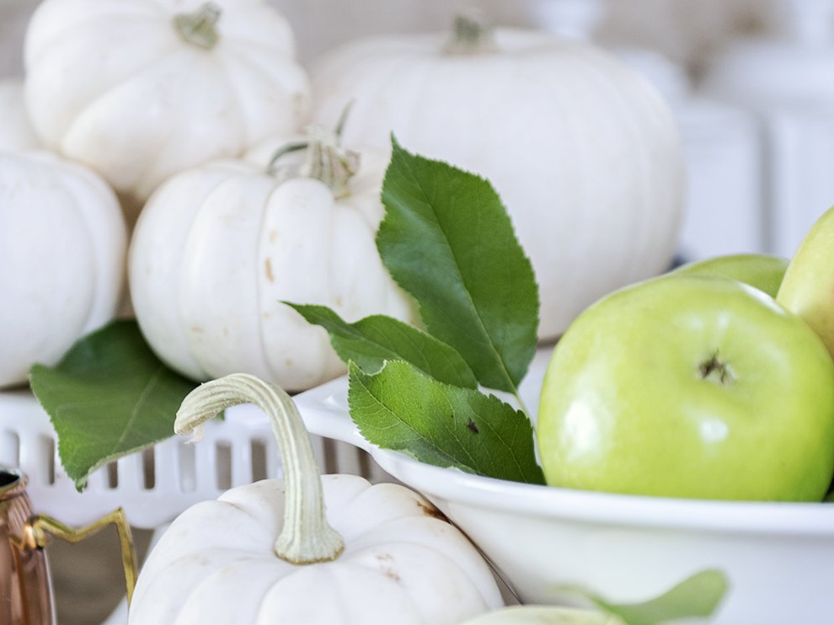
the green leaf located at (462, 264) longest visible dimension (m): 0.074
